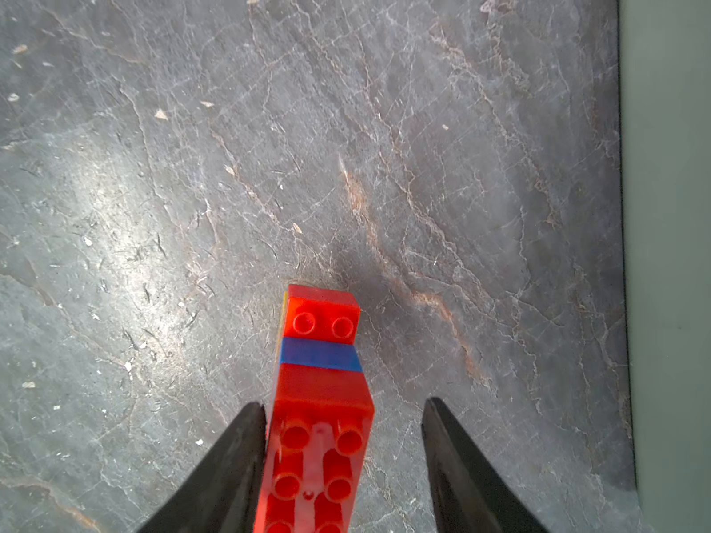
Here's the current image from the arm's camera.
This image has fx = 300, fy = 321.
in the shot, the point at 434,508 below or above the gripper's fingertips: below
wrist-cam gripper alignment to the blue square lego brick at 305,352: left by 1.5 cm / up by 0.8 cm
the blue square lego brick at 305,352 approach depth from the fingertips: 2.3 cm
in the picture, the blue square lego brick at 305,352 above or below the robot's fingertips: above
